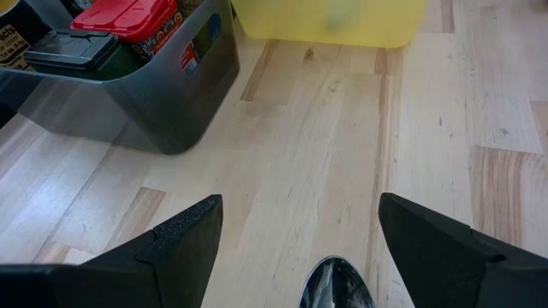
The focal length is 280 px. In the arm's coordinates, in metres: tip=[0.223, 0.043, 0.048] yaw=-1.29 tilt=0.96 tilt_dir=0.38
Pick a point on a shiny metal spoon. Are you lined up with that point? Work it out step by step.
Shiny metal spoon: pixel (336, 289)
Where the gripper would land if it went straight down: (310, 251)
Error right in the picture ≈ 0.012 m
Error up in the picture ≈ -0.024 m
Picture right, in the arm's axes = (cos(yaw), sin(yaw)) = (cos(-1.29), sin(-1.29)) = (0.277, -0.961)
Picture up, in the arm's axes = (-sin(yaw), cos(yaw)) = (0.961, 0.277)
Move = error right * picture right + error up * picture up = 0.012 * (0.277, -0.961) + (-0.024) * (0.961, 0.277) = (-0.020, -0.018) m
New position = tip + move = (0.223, 0.043) + (-0.020, -0.018) = (0.203, 0.025) m
Length of the move = sqrt((-0.020)^2 + (-0.018)^2) = 0.027 m
Lined up (within 0.02 m)? 0.027 >= 0.02, so no
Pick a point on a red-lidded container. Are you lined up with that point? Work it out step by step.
Red-lidded container: pixel (143, 21)
Where the gripper would land if it went straight down: (310, 251)
Error right in the picture ≈ -0.090 m
Error up in the picture ≈ 0.120 m
Picture right, in the arm's axes = (cos(yaw), sin(yaw)) = (cos(-1.29), sin(-1.29)) = (0.277, -0.961)
Picture up, in the arm's axes = (-sin(yaw), cos(yaw)) = (0.961, 0.277)
Move = error right * picture right + error up * picture up = -0.090 * (0.277, -0.961) + 0.120 * (0.961, 0.277) = (0.090, 0.120) m
New position = tip + move = (0.223, 0.043) + (0.090, 0.120) = (0.313, 0.163) m
Length of the move = sqrt(0.090^2 + 0.120^2) = 0.150 m
Lined up (within 0.02 m)? 0.150 >= 0.02, so no
